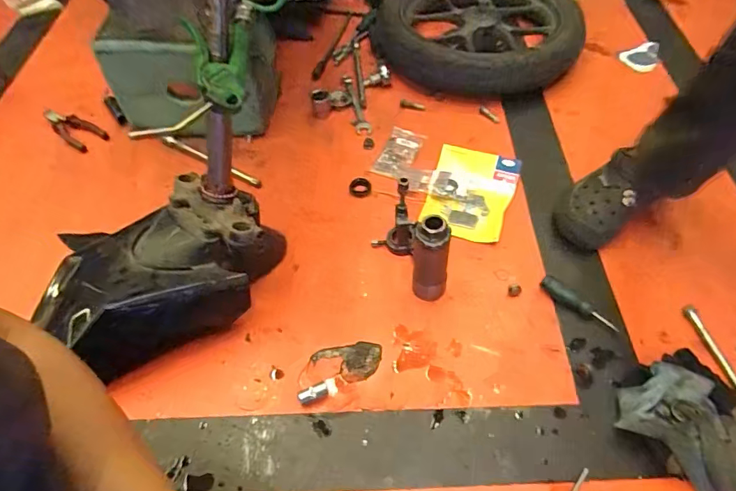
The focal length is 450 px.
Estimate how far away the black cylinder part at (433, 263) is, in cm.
65.7
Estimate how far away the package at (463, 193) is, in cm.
81.3
